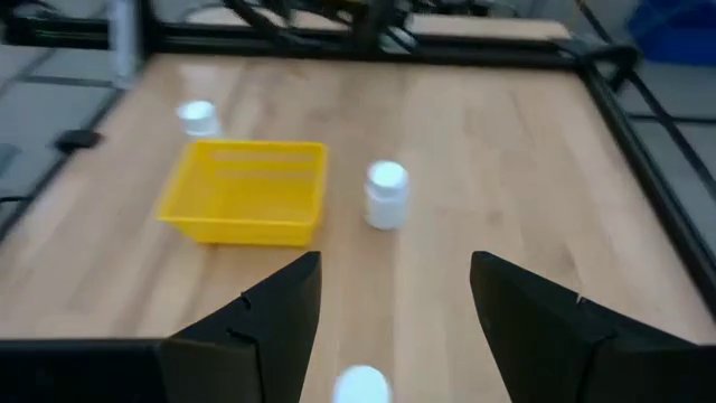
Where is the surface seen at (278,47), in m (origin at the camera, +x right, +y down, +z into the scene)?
(-0.139, -0.265, 0.615)

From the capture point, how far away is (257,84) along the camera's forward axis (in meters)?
0.575

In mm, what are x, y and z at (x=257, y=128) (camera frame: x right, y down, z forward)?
(-143, -105, 508)

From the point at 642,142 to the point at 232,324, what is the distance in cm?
57.6

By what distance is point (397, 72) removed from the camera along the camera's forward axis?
0.600 meters

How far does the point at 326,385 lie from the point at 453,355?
11.3 centimetres

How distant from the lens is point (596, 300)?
351 millimetres

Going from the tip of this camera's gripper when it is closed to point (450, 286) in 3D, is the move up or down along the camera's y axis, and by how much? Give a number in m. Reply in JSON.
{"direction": "down", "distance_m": 0.063}

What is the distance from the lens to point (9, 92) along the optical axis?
5.026ft

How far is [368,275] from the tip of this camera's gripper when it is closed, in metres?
0.263

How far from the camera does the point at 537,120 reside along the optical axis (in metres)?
0.524

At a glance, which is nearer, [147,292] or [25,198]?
[147,292]

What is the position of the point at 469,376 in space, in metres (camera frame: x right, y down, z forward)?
(0.093, 0.148, 0.308)

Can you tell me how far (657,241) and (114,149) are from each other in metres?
0.667

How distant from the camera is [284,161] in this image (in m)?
0.415

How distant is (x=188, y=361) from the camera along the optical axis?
0.040 m

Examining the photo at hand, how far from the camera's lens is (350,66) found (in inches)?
23.96

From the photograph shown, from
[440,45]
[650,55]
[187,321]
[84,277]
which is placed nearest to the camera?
[187,321]

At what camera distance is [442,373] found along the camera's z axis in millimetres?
309

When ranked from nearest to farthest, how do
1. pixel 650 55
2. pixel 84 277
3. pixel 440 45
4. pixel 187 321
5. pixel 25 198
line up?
pixel 187 321, pixel 84 277, pixel 25 198, pixel 440 45, pixel 650 55

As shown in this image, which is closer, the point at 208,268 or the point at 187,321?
the point at 187,321

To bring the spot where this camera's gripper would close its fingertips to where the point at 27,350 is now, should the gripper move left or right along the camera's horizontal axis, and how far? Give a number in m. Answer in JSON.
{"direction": "left", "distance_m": 0.043}

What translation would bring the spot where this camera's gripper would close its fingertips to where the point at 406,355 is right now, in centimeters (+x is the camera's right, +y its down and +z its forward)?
(3.1, 11.5, 20.9)

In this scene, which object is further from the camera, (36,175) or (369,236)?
(36,175)

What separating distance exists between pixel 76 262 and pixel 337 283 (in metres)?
0.272

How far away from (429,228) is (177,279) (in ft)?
0.876

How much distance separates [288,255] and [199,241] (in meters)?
0.094
